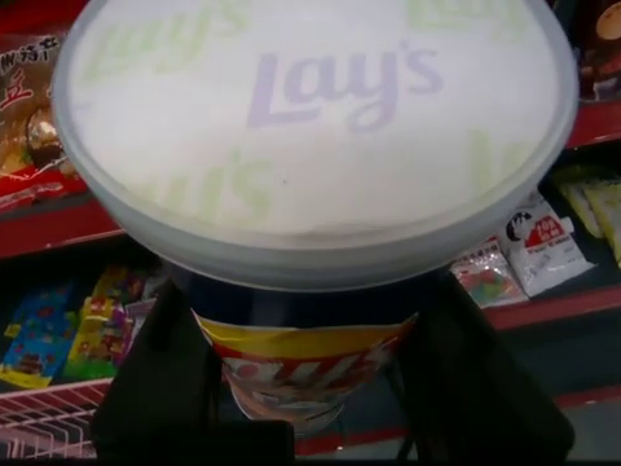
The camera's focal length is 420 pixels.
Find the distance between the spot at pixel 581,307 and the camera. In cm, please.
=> Close to 79.7 centimeters.
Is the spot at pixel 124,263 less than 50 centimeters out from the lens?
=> nope
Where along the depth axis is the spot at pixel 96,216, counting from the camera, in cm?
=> Estimated at 43.9 centimeters.
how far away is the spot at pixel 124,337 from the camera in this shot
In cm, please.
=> 76.3 centimeters, roughly.
